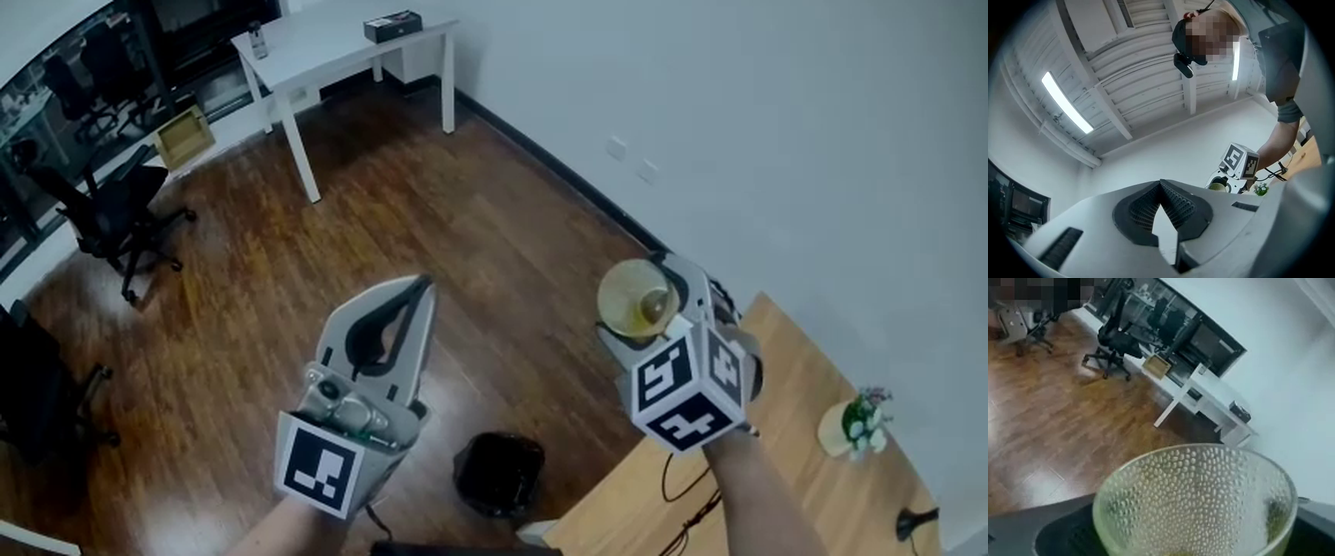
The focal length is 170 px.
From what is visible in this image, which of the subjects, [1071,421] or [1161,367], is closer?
[1071,421]

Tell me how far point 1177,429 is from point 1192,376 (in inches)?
30.31

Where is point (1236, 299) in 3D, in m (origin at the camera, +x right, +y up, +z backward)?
(0.926, 1.547, -1.869)

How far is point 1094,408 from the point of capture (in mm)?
1641

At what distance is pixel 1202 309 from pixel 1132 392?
4.788ft

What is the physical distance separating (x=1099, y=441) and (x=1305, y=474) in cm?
162.5

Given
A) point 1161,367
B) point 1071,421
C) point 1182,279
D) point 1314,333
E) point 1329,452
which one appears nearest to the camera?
point 1329,452

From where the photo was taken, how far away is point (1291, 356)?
1840 millimetres

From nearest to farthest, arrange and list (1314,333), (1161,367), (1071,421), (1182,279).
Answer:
(1071,421) < (1314,333) < (1182,279) < (1161,367)

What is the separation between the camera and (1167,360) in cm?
280.8

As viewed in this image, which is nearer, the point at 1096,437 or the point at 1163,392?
the point at 1096,437

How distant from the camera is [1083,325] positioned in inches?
106.52

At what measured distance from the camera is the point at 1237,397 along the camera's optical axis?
2.12 m

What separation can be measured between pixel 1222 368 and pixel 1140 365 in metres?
1.32

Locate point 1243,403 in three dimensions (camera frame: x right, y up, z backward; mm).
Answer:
(1059, 177, -2111)

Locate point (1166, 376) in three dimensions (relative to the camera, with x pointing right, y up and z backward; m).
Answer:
(0.070, 0.703, -3.022)

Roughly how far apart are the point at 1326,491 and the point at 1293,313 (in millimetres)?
2150

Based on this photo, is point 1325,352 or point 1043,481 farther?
point 1325,352

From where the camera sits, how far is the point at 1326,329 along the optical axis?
1.42 meters

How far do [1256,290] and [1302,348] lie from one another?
3.285ft

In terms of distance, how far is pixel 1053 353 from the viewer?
1.82 m

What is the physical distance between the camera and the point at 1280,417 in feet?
5.78

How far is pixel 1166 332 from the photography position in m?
2.67
